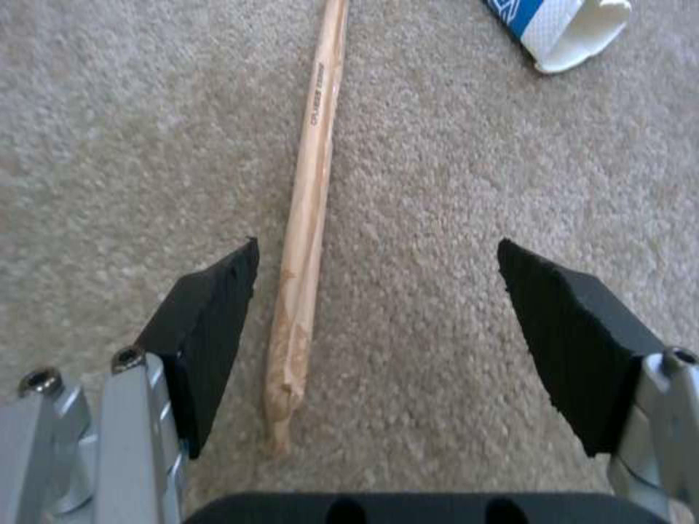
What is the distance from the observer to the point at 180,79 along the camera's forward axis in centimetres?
19.0

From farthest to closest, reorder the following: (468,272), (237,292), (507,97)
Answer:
(507,97) > (468,272) > (237,292)

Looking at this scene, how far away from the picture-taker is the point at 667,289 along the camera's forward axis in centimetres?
18.3

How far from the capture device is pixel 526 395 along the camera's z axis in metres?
0.152

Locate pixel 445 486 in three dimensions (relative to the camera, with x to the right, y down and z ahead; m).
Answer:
(0.036, 0.065, 0.133)

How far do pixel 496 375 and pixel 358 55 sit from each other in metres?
0.158

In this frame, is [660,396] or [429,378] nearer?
[660,396]

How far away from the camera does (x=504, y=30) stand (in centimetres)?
25.2

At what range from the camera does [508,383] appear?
15.3 centimetres

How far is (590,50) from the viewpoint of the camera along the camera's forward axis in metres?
0.248

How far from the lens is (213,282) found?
10.1 centimetres

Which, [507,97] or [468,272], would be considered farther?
[507,97]

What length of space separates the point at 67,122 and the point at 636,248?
0.967 feet

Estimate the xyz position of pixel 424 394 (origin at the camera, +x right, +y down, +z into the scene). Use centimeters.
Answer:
(3.1, 4.2, 14.6)

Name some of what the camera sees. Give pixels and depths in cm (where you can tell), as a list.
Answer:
- flattened blue-and-white cup (561, 25)
- wooden stick (309, 212): 15.1 cm

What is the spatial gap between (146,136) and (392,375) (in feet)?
0.474

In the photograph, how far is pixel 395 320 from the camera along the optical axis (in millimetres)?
155

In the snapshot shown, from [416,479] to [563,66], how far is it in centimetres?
22.5
